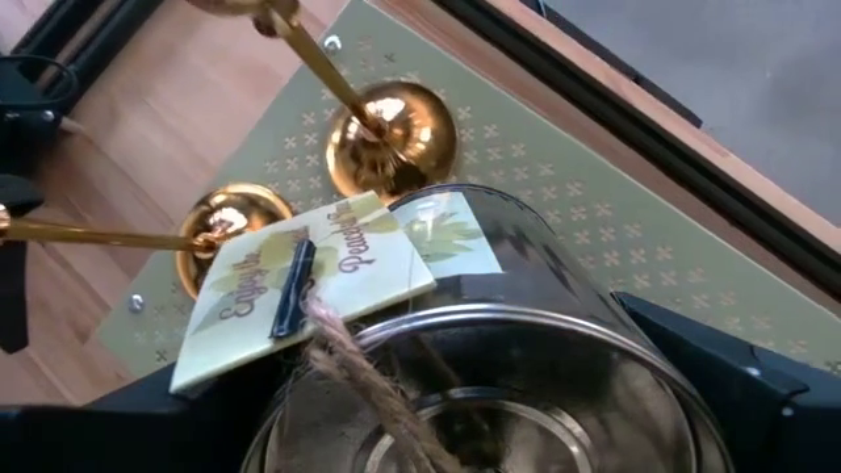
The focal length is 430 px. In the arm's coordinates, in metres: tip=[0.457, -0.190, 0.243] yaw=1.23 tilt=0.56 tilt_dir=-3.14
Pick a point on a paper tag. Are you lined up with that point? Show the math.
Paper tag: pixel (372, 273)
Going straight down, the gripper lands at: (470, 308)
Gap right in the image ≈ -0.012 m
Gap up in the image ≈ 0.005 m
Image right, in the arm's axes = (cos(yaw), sin(yaw)) = (cos(1.23), sin(1.23)) = (0.334, 0.942)
Image up, in the arm's axes = (-sin(yaw), cos(yaw)) = (-0.942, 0.334)
Move = gap right × image right + gap up × image up = -0.012 × (0.334, 0.942) + 0.005 × (-0.942, 0.334) = (-0.009, -0.010) m
New position = tip + move = (0.457, -0.190) + (-0.009, -0.010) = (0.448, -0.200) m
Distance to move = √((-0.009)² + (-0.010)²) = 0.013 m
Lined up (within 0.02 m)? 0.013 < 0.02, so yes
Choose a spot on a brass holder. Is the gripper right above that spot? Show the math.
Brass holder: pixel (392, 137)
Going straight down, the gripper lands at: (470, 308)
Gap right in the image ≈ -0.043 m
Gap up in the image ≈ 0.076 m
Image right, in the arm's axes = (cos(yaw), sin(yaw)) = (cos(1.23), sin(1.23)) = (0.334, 0.942)
Image up, in the arm's axes = (-sin(yaw), cos(yaw)) = (-0.942, 0.334)
Move = gap right × image right + gap up × image up = -0.043 × (0.334, 0.942) + 0.076 × (-0.942, 0.334) = (-0.086, -0.015) m
New position = tip + move = (0.457, -0.190) + (-0.086, -0.015) = (0.371, -0.205) m
Distance to move = √((-0.086)² + (-0.015)²) = 0.087 m
Lined up (within 0.02 m)? 0.087 ≥ 0.02, so no
